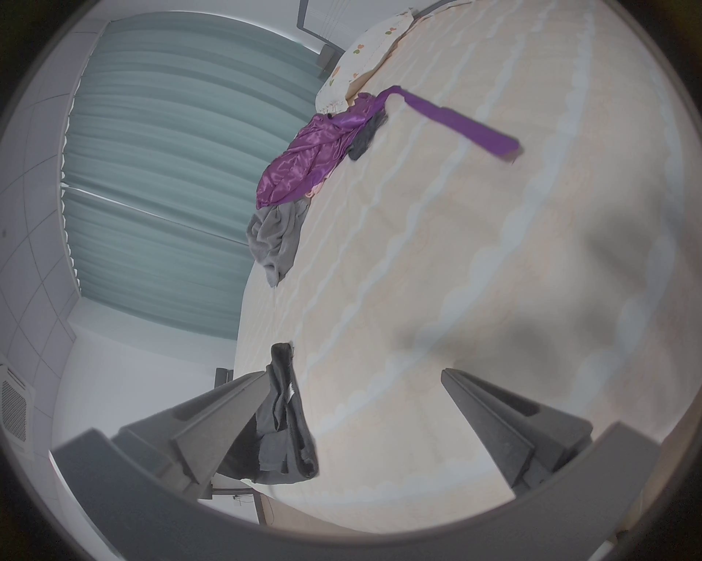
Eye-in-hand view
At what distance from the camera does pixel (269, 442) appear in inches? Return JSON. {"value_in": 10.0}
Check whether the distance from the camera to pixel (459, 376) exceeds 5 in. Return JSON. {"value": false}
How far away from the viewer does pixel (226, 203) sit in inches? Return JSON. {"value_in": 53.4}
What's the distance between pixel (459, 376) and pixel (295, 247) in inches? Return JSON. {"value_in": 15.7}
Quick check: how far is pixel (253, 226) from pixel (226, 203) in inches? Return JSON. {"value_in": 52.7}
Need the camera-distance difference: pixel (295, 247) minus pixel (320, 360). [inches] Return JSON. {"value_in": 7.9}
